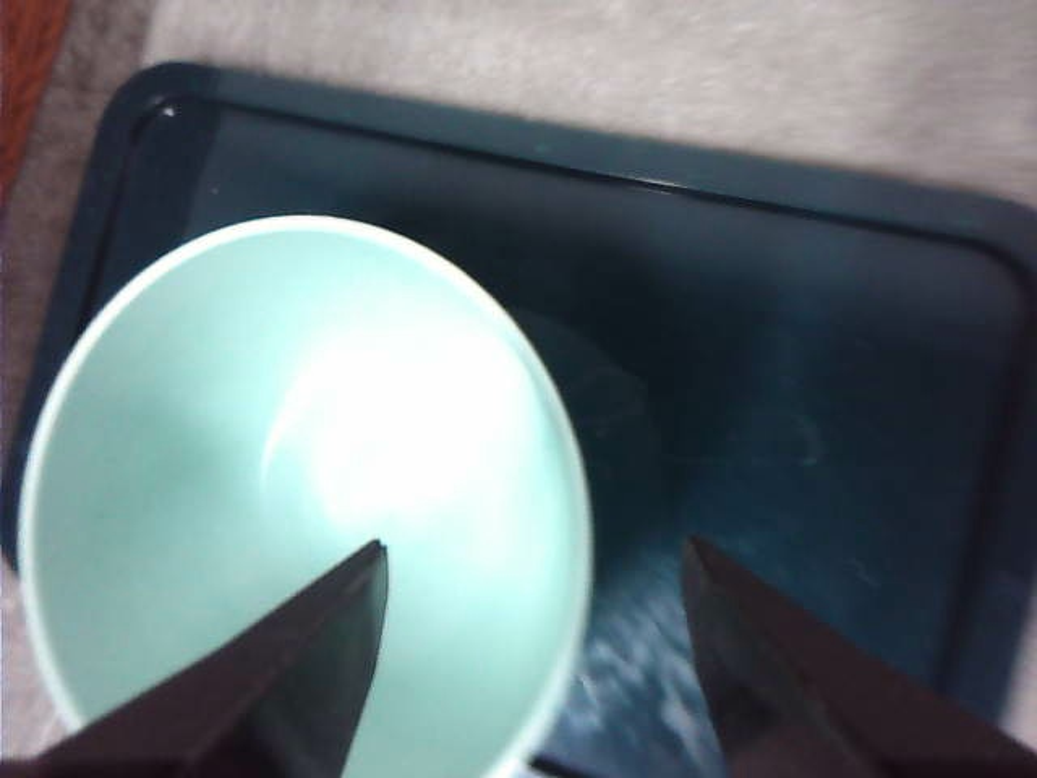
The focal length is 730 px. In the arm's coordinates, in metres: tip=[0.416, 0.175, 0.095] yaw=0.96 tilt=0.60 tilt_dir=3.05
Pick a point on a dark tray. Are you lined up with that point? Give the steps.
Dark tray: pixel (786, 349)
Where the gripper would land if lowered straight down: (558, 556)
Offset right in the picture ≈ 0.043 m
Offset up in the picture ≈ 0.046 m
Picture right, in the arm's axes = (cos(yaw), sin(yaw)) = (cos(0.96), sin(0.96)) = (0.574, 0.819)
Picture up, in the arm's axes = (-sin(yaw), cos(yaw)) = (-0.819, 0.574)
Move = offset right · picture right + offset up · picture up = 0.043 · (0.574, 0.819) + 0.046 · (-0.819, 0.574) = (-0.013, 0.062) m
Target = tip + move = (0.416, 0.175) + (-0.013, 0.062) = (0.403, 0.237) m
Distance to move = √((-0.013)² + 0.062²) = 0.063 m
Lined up (within 0.02 m)? 0.063 ≥ 0.02, so no
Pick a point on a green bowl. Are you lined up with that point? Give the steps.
Green bowl: pixel (300, 389)
Where the gripper would land if lowered straight down: (558, 556)
Offset right in the picture ≈ -0.079 m
Offset up in the picture ≈ 0.038 m
Picture right, in the arm's axes = (cos(yaw), sin(yaw)) = (cos(0.96), sin(0.96)) = (0.574, 0.819)
Picture up, in the arm's axes = (-sin(yaw), cos(yaw)) = (-0.819, 0.574)
Move = offset right · picture right + offset up · picture up = -0.079 · (0.574, 0.819) + 0.038 · (-0.819, 0.574) = (-0.076, -0.043) m
Target = tip + move = (0.416, 0.175) + (-0.076, -0.043) = (0.340, 0.132) m
Distance to move = √((-0.076)² + (-0.043)²) = 0.087 m
Lined up (within 0.02 m)? 0.087 ≥ 0.02, so no
